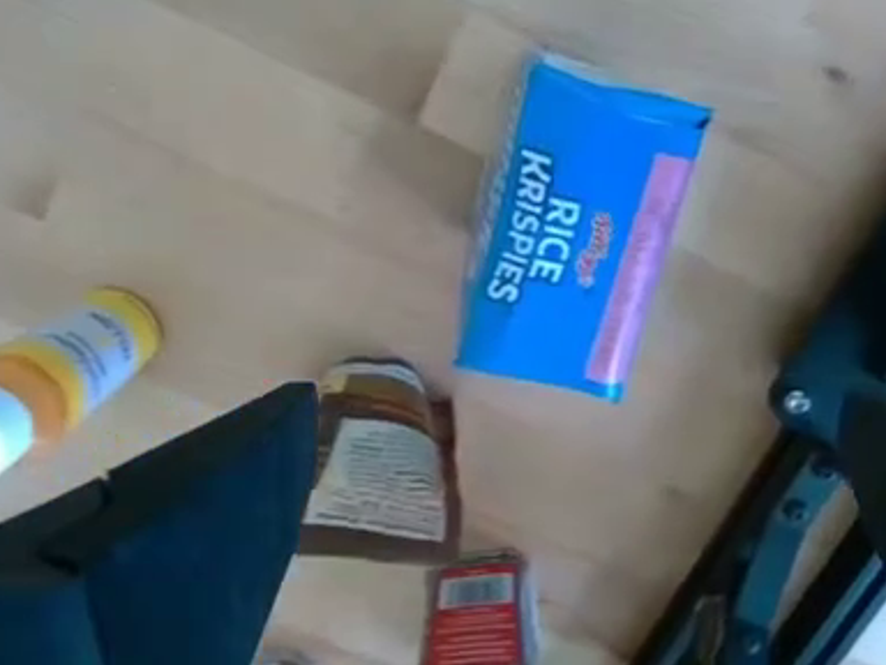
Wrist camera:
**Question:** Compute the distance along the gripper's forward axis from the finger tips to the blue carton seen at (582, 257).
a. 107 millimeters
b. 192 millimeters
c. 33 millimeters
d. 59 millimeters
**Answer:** d

